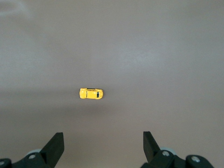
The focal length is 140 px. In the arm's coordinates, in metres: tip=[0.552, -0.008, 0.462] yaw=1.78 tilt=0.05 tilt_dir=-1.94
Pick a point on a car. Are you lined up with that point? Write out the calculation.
Car: pixel (90, 93)
Going straight down, the gripper lands at: (113, 88)
Error right in the picture ≈ -0.101 m
Error up in the picture ≈ -0.017 m
Picture right, in the arm's axes = (cos(yaw), sin(yaw)) = (cos(1.78), sin(1.78)) = (-0.208, 0.978)
Picture up, in the arm's axes = (-sin(yaw), cos(yaw)) = (-0.978, -0.208)
Move = error right × picture right + error up × picture up = -0.101 × (-0.208, 0.978) + (-0.017) × (-0.978, -0.208) = (0.038, -0.095) m
Target = tip + move = (0.552, -0.008) + (0.038, -0.095) = (0.590, -0.103) m
Length of the move = √(0.038² + (-0.095)²) = 0.102 m
Lined up (within 0.02 m)? 0.102 ≥ 0.02, so no
